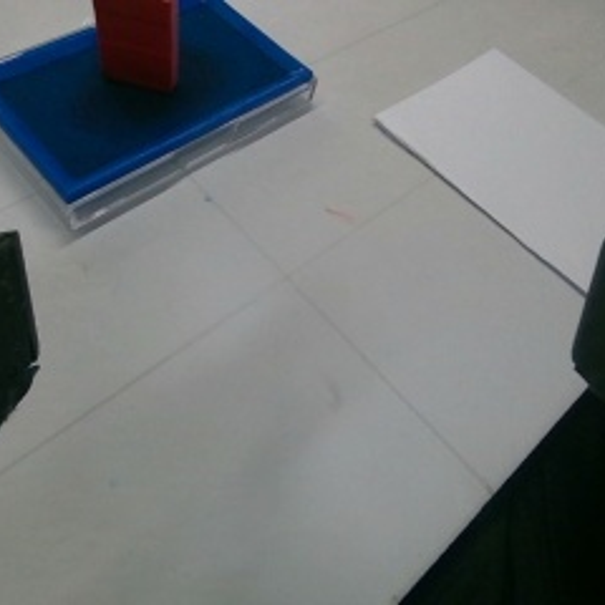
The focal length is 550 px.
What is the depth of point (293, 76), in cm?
25.7
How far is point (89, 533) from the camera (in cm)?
16.3
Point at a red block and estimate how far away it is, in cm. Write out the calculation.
Location: (139, 39)
Endpoints: (99, 46), (177, 46)
Apparent size = 177 - 99 = 78 px
True size: about 3.3 cm
Distance from the camera = focal length * true size / apparent size = 550 * 3.3 / 78 = 23.3 cm
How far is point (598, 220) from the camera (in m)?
0.256
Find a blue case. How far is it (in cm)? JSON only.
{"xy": [112, 119], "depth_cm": 23.1}
